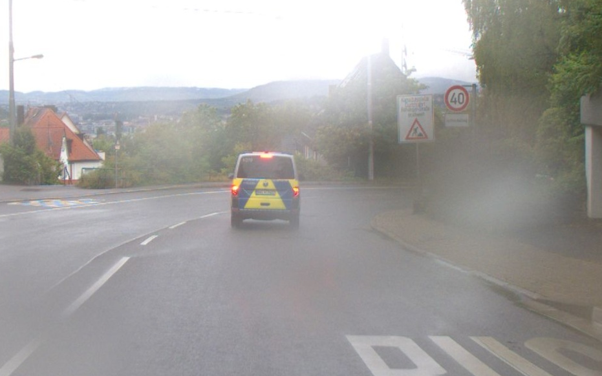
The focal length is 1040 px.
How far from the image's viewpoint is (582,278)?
14226 millimetres

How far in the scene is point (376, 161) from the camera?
70.8 m

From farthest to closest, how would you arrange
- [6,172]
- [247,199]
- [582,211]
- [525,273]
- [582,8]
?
[6,172] > [247,199] > [582,211] > [582,8] > [525,273]

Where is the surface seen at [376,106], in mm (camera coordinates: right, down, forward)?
(4990, -5154, 69807)

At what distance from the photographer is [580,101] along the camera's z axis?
82.8 ft

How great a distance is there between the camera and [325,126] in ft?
227

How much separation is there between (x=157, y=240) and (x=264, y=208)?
6182 mm

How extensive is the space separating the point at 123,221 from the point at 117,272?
13448mm

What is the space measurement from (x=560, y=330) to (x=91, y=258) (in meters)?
9.19

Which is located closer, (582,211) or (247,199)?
(582,211)

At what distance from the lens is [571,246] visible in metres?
18.8

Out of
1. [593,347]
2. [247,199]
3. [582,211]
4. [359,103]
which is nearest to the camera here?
[593,347]

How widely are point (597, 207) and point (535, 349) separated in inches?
551

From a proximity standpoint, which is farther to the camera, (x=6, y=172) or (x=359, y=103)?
(x=359, y=103)

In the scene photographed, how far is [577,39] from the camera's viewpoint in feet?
69.7

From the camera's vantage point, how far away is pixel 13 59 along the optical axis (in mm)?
53660

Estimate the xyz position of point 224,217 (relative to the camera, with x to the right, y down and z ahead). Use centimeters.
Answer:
(-220, 79, 2986)

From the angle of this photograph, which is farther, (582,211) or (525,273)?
(582,211)

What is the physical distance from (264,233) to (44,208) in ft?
40.0

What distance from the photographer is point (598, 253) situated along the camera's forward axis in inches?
676

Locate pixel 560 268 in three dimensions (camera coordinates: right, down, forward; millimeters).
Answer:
(3768, 1118, 15528)

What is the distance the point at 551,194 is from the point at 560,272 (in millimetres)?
8009

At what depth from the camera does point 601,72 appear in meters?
20.9
